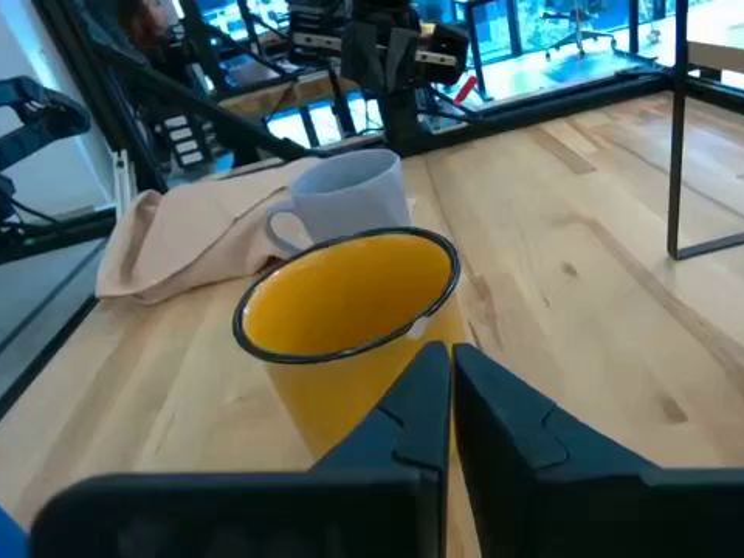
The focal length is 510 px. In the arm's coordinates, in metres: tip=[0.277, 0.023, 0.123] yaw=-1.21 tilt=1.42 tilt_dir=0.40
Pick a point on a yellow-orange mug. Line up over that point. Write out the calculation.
Yellow-orange mug: pixel (355, 327)
Going straight down, the gripper lands: below the image
Offset right in the image ~ -0.068 m
Offset up in the image ~ 0.162 m
Image right, in the arm's axes = (cos(yaw), sin(yaw)) = (cos(-1.21), sin(-1.21)) = (0.353, -0.936)
Image up, in the arm's axes = (-sin(yaw), cos(yaw)) = (0.936, 0.353)
Move = offset right * image right + offset up * image up = -0.068 * (0.353, -0.936) + 0.162 * (0.936, 0.353) = (0.128, 0.121) m
New position = tip + move = (0.277, 0.023) + (0.128, 0.121) = (0.405, 0.144) m
Length of the move = sqrt(0.128**2 + 0.121**2) = 0.176 m
Lined up already (within 0.02 m)? 0.176 >= 0.02, so no
